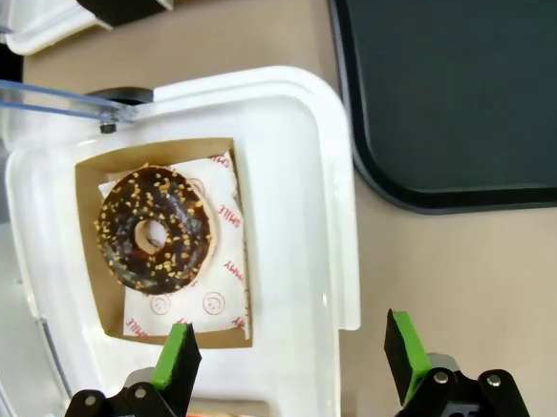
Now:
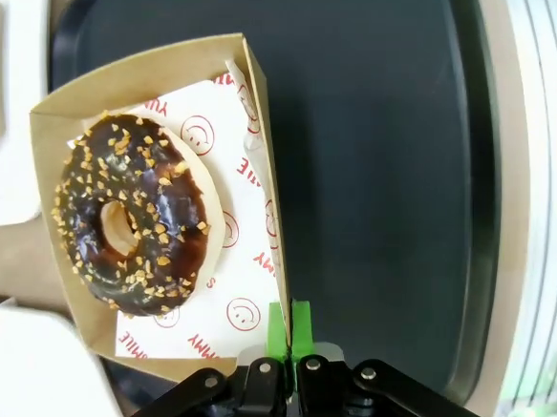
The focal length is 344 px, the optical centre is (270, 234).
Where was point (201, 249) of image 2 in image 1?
moved
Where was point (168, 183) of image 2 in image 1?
moved
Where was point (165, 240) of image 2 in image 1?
moved
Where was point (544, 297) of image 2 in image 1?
out of view
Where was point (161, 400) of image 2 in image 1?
on the gripper
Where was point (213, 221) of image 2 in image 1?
moved
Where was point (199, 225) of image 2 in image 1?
moved
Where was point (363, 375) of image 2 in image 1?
on the gripper
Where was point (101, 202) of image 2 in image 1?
moved
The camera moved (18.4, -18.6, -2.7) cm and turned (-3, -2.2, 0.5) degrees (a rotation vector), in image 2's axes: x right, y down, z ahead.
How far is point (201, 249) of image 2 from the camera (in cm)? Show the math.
Same point in image 1: it moved, so can't triangulate
Estimated depth ≈ 13.3 cm
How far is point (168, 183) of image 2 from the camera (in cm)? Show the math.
Same point in image 1: it moved, so can't triangulate
Estimated depth ≈ 12.1 cm
